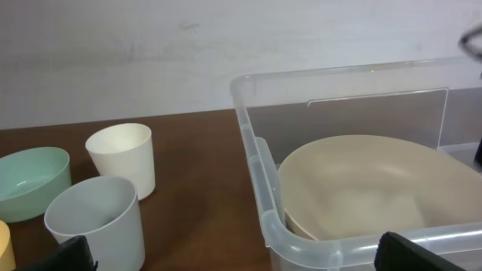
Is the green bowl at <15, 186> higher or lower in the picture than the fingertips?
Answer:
higher
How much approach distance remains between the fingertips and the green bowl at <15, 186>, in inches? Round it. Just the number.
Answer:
11
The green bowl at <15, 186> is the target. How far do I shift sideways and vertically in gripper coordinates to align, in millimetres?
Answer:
left: 313, then down: 161
